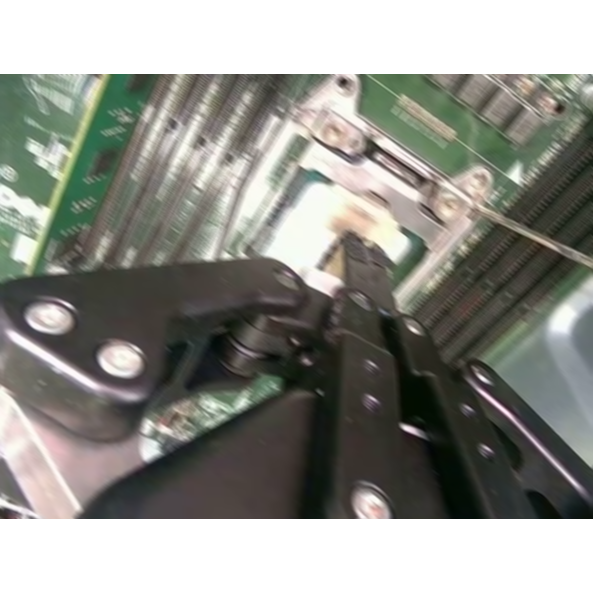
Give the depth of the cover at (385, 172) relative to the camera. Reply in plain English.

I'd estimate 6.3 inches.

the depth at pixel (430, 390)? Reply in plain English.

About 3.8 inches from the camera.

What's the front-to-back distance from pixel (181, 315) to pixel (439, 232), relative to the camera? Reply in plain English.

By about 3.3 inches.

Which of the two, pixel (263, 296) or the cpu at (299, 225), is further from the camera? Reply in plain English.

It would be the cpu at (299, 225).

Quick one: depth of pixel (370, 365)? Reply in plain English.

It's roughly 3.7 inches from the lens.

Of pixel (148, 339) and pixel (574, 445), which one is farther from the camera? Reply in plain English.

Pixel (574, 445) lies farther out.

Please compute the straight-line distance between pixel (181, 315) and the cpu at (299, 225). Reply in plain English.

Looks like 3.6 inches.

